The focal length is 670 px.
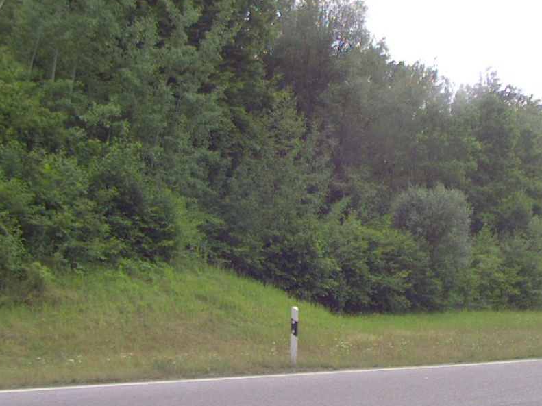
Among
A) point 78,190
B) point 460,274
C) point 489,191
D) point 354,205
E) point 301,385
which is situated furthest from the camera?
point 489,191

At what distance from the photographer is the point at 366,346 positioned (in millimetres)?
15710

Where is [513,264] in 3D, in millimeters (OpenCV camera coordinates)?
(14450, 3529, 39851)

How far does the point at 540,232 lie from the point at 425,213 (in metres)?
14.0

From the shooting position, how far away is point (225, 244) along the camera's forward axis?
83.4 ft

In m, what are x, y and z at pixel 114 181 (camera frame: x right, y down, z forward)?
(-4.33, -0.53, 18.87)

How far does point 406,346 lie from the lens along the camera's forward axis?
15144 millimetres

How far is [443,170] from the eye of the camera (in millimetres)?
43023

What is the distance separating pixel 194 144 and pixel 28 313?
36.0ft

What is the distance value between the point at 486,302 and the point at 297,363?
1002 inches

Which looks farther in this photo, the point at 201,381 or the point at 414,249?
the point at 414,249

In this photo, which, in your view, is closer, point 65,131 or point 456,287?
point 65,131

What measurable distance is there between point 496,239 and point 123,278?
108 ft

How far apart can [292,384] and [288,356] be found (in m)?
2.68

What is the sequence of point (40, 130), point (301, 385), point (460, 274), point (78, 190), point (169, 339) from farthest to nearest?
point (460, 274)
point (40, 130)
point (78, 190)
point (169, 339)
point (301, 385)

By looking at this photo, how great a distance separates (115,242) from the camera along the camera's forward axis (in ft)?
58.2

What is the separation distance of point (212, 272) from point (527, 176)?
111 feet

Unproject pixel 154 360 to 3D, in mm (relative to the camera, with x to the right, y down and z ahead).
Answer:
(-1963, 2544, 11172)

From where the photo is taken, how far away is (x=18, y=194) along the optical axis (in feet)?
49.9

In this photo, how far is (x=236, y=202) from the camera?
26.6 meters

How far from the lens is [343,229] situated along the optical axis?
99.4 feet

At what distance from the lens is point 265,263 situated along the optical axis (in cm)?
2679

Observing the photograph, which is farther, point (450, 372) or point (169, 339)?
point (169, 339)
